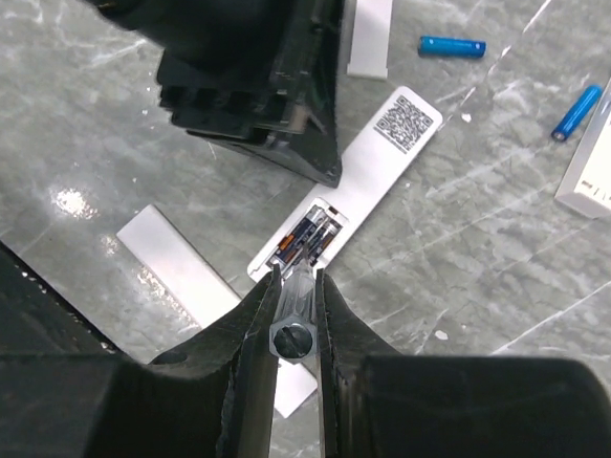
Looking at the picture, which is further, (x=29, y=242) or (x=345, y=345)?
(x=29, y=242)

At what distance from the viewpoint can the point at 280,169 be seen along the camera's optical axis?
0.263m

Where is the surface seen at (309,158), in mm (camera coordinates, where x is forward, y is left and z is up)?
(198, -2, 34)

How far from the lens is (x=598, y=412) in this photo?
0.104ft

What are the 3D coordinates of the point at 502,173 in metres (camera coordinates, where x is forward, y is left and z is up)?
(0.267, -0.129, 0.036)

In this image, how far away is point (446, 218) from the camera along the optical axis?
262mm

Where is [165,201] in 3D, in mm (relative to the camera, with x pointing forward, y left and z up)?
(258, 88, 17)

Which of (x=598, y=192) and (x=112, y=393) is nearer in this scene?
(x=112, y=393)

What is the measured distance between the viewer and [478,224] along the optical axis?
0.263 m

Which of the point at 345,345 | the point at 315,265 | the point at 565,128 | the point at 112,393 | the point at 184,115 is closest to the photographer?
the point at 112,393

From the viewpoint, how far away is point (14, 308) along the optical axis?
24.7cm

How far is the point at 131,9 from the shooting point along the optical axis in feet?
0.415

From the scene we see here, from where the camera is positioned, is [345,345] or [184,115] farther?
[184,115]

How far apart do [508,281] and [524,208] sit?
0.049 m

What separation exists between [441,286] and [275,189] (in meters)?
0.122

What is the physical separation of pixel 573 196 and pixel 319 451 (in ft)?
0.720

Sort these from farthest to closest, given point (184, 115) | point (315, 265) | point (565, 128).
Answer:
point (565, 128) → point (315, 265) → point (184, 115)

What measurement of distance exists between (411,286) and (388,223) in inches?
1.65

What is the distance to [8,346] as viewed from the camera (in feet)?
0.800

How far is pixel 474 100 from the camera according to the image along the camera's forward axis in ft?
0.893

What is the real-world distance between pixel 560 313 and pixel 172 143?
0.885 feet

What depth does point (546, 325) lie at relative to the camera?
0.842ft

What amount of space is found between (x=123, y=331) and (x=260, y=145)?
157mm
